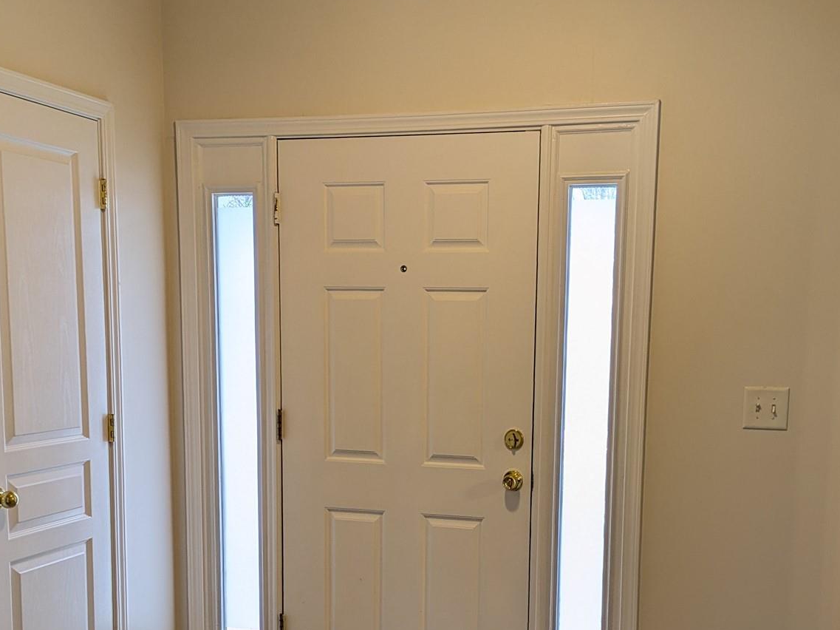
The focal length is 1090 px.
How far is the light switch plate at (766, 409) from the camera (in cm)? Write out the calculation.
Edges: (743, 410), (789, 410)
Physical span ≈ 14.1 cm
Apparent span = 789 - 743 = 46 px
Depth = focal length · physical span / apparent span = 1090 · 14.1 / 46 = 334.1 cm
